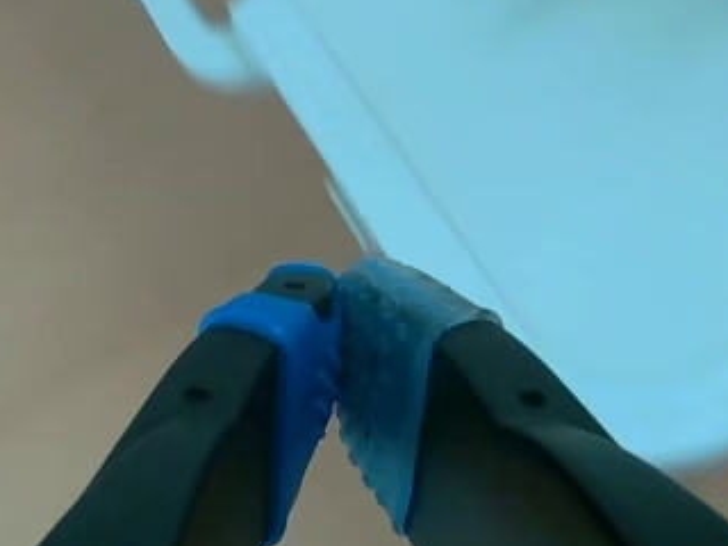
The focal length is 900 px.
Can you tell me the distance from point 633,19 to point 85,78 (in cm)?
44.4

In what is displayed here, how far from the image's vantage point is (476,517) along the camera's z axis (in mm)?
98

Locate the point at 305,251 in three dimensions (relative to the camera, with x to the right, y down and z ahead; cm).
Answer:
(-3.6, -1.3, 54.9)

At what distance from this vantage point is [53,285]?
0.583 meters

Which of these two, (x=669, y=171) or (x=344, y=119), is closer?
(x=669, y=171)

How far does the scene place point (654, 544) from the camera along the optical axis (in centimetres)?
7.3

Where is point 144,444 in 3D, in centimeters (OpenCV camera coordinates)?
(-2.1, 1.6, 8.3)

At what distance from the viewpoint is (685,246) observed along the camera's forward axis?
26.8cm

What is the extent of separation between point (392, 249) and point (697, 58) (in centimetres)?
10.9

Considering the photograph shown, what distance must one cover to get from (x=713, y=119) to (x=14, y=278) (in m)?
0.469

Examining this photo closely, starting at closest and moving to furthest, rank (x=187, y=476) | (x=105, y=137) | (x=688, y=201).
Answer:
(x=187, y=476) → (x=688, y=201) → (x=105, y=137)

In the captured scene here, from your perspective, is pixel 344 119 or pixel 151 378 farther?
pixel 151 378

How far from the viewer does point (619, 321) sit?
0.265m

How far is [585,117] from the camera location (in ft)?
0.938

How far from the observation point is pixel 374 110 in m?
0.300

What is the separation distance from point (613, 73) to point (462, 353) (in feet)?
0.682

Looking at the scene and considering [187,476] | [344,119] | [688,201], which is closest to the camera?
[187,476]

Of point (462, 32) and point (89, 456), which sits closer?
point (462, 32)

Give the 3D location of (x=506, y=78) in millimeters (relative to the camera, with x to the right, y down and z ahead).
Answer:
(45, -63, 295)

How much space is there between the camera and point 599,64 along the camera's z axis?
0.952 ft

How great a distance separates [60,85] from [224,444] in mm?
605

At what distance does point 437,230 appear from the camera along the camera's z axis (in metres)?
0.279

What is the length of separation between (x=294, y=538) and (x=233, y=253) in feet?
0.577
